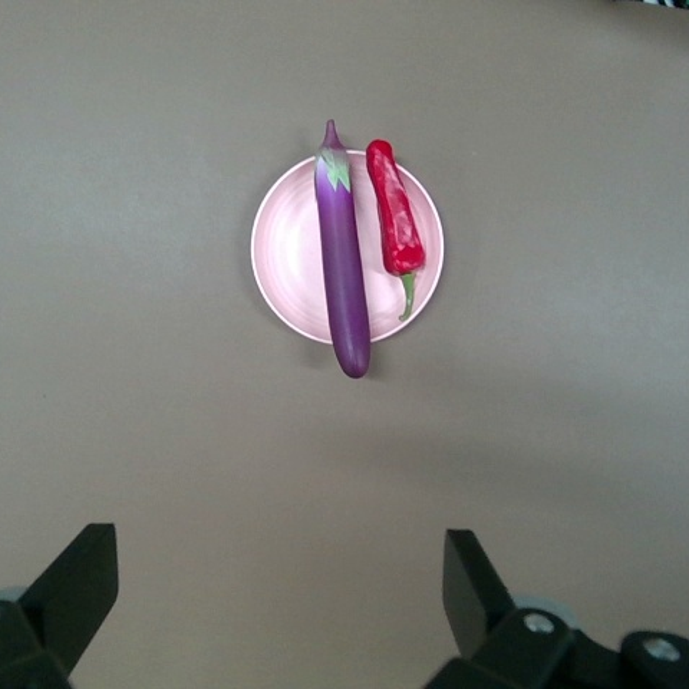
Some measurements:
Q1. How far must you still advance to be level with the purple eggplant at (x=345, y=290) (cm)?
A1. 39 cm

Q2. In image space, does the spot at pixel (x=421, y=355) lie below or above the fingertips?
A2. above

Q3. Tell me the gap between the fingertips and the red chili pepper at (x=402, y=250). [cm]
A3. 43 cm

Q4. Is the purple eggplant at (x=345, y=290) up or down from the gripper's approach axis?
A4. up

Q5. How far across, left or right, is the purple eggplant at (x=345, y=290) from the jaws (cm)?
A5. right: 4 cm

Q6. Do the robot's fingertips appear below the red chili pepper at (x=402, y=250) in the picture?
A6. yes

